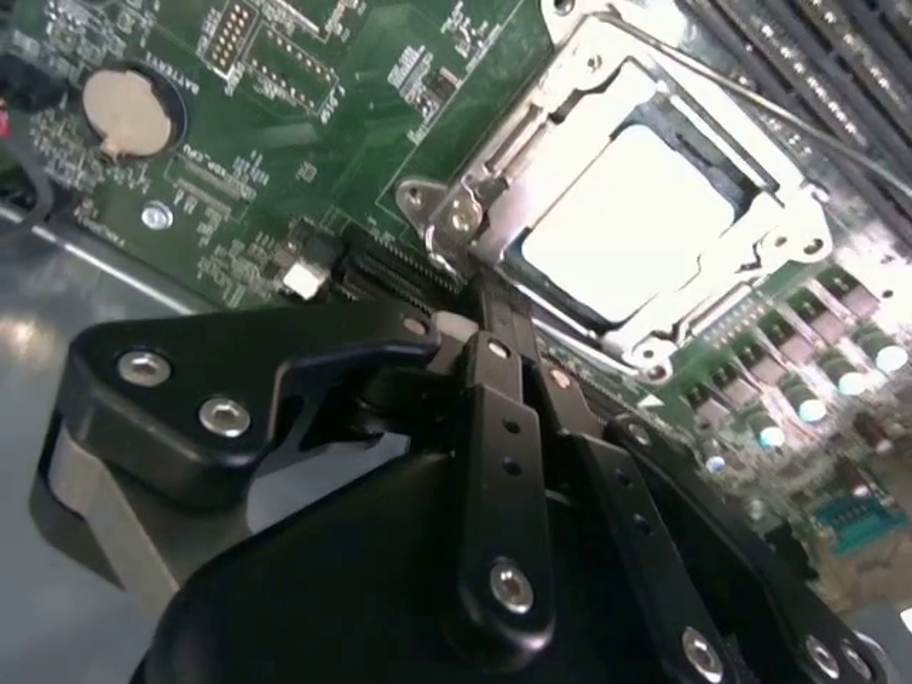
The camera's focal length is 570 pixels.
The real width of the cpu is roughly 0.044 meters.
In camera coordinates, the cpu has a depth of 0.143 meters.
